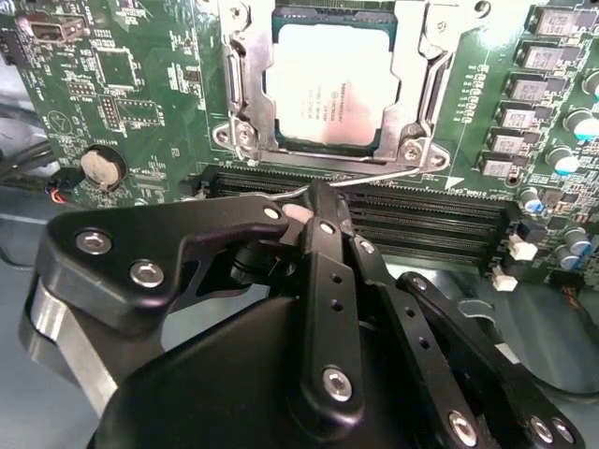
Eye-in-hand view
Quick one: the spot at pixel 447,420 or the spot at pixel 362,239, which is farther out from the camera? Tell me briefly. Answer: That's the spot at pixel 362,239.
How far is the spot at pixel 226,334 away from the spot at pixel 19,370 (millimetres)? Tell me briefly. Answer: 134 mm or so.
Say the depth of the spot at pixel 131,82. Measure in millimetres. Tell me briefly. Answer: Somewhere near 162 mm.
What's the range from the camera to the spot at pixel 554,381 (millimetres)? Tell me briefly. Answer: Roughly 150 mm.
what's the real distance the spot at pixel 131,82 to the spot at pixel 362,239
Measure in millimetres. Tell me briefly. Answer: Looks like 122 mm.
Going by depth from the camera, is the spot at pixel 19,370 the nearer one relative to the spot at pixel 146,253? (Y/N) Answer: N
How far apart, point to point, are the spot at pixel 447,420 and the spot at pixel 554,381 (millimetres)? Tell me briefly. Answer: Close to 119 mm.
What's the distance to the spot at pixel 226,334 from the camera position (millimetres)? Tell me briefly. Answer: That's 71 mm.
